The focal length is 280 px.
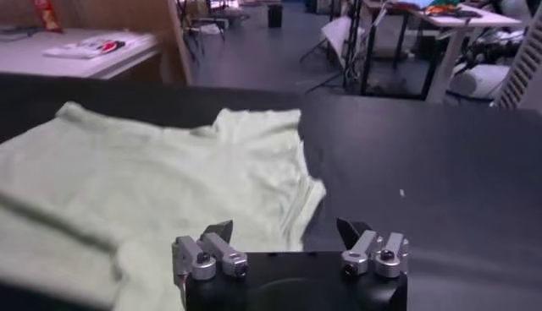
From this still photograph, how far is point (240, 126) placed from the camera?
1.767 ft

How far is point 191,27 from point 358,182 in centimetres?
475.1

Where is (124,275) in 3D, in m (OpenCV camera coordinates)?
(-0.155, 0.121, 0.288)

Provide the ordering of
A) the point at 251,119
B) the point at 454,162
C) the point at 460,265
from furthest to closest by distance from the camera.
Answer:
the point at 251,119 → the point at 454,162 → the point at 460,265

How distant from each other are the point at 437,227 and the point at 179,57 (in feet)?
3.729

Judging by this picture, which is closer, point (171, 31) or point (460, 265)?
point (460, 265)

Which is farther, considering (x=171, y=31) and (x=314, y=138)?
(x=171, y=31)

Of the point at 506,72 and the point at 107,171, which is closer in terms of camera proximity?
the point at 107,171

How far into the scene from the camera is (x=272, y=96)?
0.646 metres

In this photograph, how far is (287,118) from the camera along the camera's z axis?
0.553m

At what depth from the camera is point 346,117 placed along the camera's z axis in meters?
0.564

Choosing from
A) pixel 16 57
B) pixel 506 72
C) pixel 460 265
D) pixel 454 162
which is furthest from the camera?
pixel 506 72

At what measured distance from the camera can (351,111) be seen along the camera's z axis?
1.912ft

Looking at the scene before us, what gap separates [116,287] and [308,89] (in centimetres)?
255.3

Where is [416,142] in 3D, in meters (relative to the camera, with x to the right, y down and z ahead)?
(0.253, -0.030, 0.489)

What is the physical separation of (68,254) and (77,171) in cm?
16.6

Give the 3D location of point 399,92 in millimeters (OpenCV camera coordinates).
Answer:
(1158, -615, 2542)

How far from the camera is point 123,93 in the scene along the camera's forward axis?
684mm

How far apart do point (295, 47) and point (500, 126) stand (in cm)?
358.0

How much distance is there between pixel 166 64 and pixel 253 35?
11.280 ft

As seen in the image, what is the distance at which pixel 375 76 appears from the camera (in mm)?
2846

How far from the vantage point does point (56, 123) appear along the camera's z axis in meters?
0.558

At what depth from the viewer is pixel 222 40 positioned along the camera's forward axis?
4192 mm
